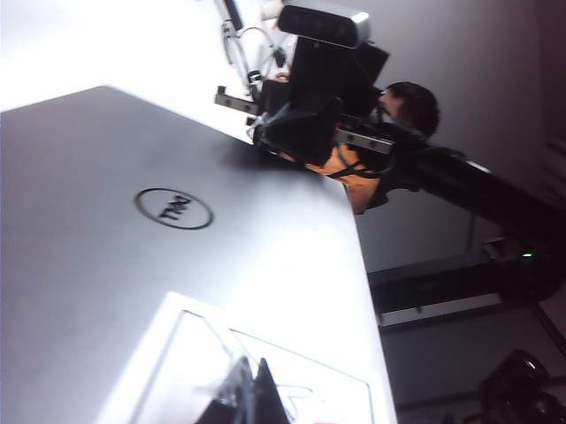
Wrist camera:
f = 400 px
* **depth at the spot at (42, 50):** 29.6 cm
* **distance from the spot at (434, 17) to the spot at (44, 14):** 353.6 cm
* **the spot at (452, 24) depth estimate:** 328.7 cm
